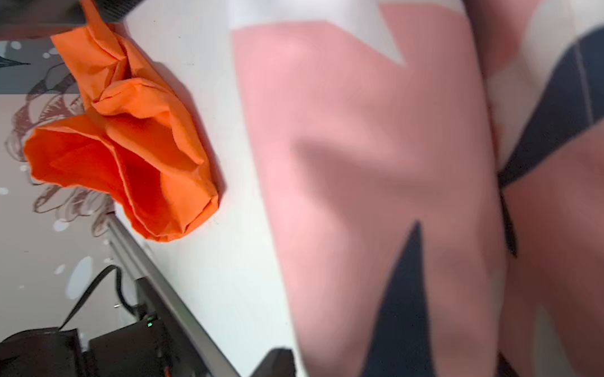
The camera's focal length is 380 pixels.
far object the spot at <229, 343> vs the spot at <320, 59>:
The spot at <229, 343>
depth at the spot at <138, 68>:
38 centimeters
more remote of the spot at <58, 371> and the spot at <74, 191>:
The spot at <74, 191>
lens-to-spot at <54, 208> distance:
67 centimeters
